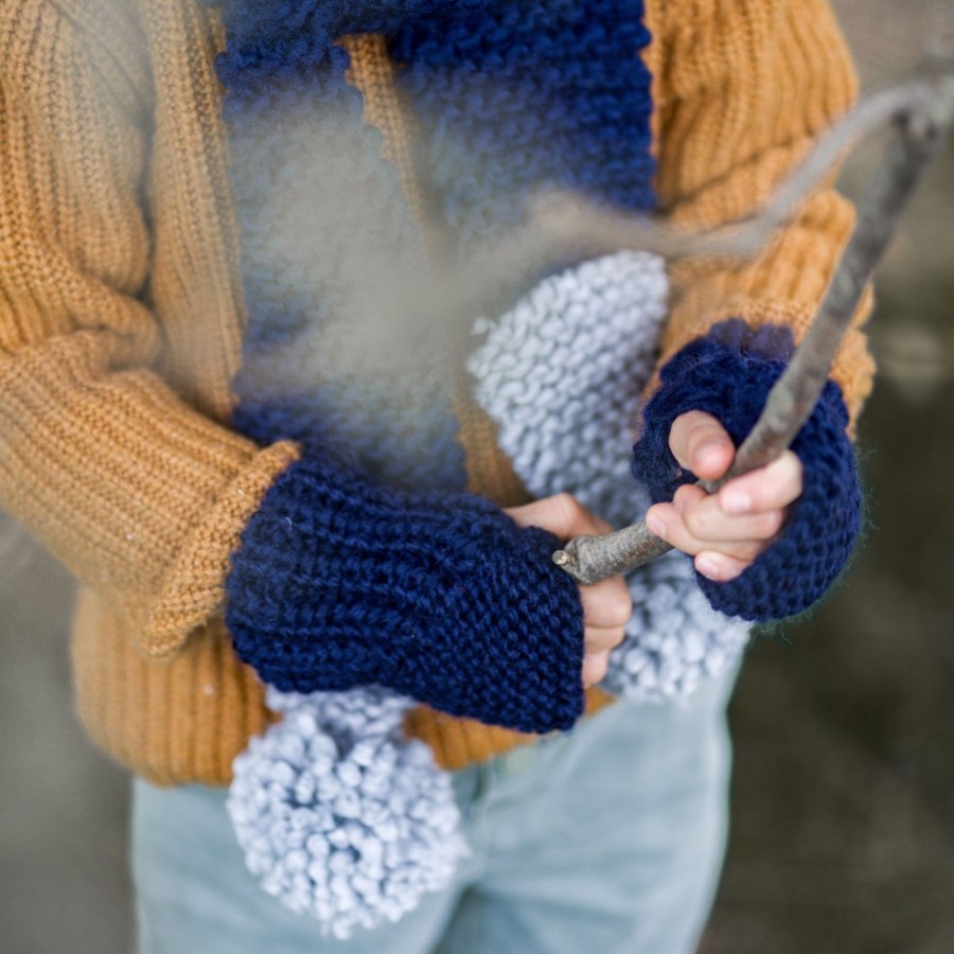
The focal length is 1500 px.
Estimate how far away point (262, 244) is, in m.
0.541
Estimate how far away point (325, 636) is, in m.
0.561
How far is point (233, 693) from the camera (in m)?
0.622
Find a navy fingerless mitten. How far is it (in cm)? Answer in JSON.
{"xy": [407, 600], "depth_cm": 54.8}
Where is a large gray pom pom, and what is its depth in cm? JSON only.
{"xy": [343, 810], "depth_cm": 58.5}
